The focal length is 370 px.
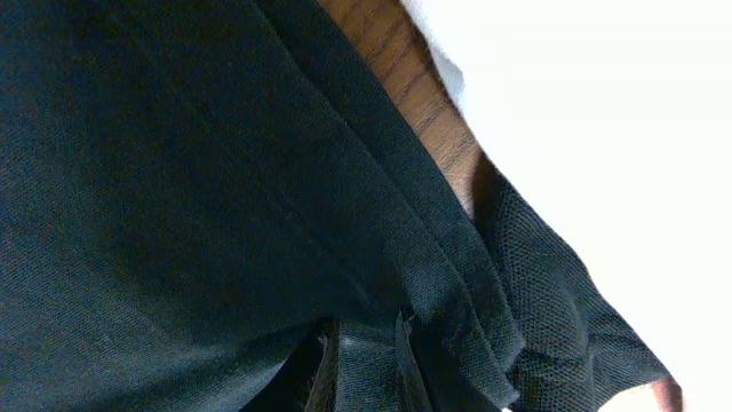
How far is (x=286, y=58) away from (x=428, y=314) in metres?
0.065

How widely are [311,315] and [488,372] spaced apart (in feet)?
0.150

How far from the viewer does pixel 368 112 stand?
0.078 metres

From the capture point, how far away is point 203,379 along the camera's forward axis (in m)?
0.095

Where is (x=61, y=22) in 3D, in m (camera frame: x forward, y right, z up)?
(0.069, -0.057, 0.034)

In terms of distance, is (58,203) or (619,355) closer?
(58,203)

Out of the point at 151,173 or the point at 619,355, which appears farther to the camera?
the point at 619,355

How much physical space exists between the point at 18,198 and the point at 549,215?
0.388 ft

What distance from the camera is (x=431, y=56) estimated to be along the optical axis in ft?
0.249

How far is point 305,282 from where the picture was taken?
8.7 cm

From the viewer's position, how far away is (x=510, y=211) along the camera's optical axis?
0.084 m

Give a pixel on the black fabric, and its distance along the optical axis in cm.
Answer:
(172, 172), 8.0 cm

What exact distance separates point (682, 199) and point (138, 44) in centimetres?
12.4

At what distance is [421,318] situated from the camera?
0.292 ft

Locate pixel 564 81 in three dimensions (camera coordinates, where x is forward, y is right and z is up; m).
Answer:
(0.076, 0.042, 0.025)

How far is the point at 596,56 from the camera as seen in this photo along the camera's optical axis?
7.5cm

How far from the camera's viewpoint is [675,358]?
4.02 inches

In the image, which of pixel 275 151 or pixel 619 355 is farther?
pixel 619 355
